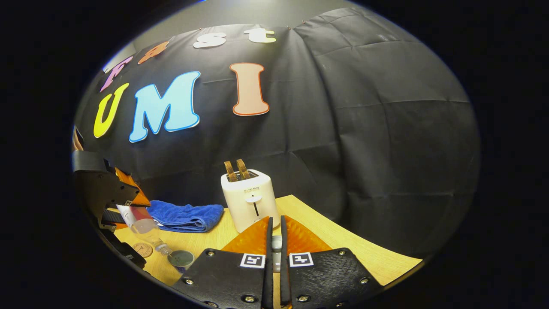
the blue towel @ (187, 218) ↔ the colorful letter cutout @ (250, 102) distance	21.6 inches
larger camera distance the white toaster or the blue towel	the blue towel
